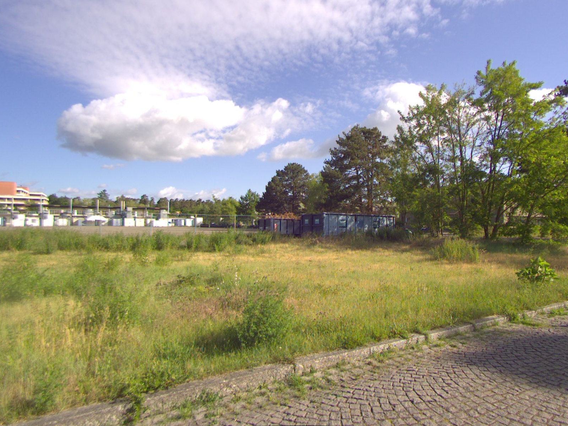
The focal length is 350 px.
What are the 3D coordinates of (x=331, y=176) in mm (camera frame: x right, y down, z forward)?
(8466, -6101, 61340)

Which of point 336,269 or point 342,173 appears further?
point 342,173

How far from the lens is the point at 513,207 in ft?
61.6

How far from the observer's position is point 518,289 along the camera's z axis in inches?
267

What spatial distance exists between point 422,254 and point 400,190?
10255 millimetres

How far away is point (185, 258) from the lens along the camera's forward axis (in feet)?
40.9

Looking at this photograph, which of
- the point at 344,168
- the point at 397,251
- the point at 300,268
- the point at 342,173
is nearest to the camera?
the point at 300,268

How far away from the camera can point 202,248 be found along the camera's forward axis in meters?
15.5

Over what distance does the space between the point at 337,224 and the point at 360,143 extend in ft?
139

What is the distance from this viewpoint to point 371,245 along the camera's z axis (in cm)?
1749

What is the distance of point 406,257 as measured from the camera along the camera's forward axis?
13118 millimetres

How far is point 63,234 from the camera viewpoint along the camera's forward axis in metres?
15.0

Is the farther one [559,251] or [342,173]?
[342,173]

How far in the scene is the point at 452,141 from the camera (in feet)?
79.7

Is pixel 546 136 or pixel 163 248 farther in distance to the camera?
pixel 546 136

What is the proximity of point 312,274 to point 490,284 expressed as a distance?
4.27 m

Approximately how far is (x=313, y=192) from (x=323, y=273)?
222 ft

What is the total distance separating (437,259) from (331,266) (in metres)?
4.73

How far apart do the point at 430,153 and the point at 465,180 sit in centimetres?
568

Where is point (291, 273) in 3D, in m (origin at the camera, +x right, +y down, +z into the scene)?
(0.21, 1.52, 9.05)

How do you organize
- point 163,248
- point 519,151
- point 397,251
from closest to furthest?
1. point 163,248
2. point 397,251
3. point 519,151

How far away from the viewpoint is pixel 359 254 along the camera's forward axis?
1386 centimetres

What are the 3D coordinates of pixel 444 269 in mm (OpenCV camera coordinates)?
(4678, 1566, 9924)
